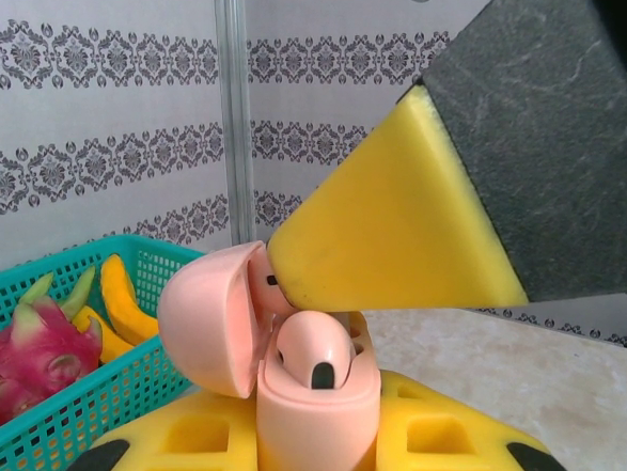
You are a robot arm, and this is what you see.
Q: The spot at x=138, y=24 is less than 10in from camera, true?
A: Nope.
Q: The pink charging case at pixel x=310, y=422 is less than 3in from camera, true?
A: Yep.
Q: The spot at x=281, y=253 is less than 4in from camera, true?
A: Yep.
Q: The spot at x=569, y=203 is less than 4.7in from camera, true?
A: Yep.
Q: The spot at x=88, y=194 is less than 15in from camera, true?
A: Nope.
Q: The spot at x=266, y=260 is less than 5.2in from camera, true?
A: Yep.
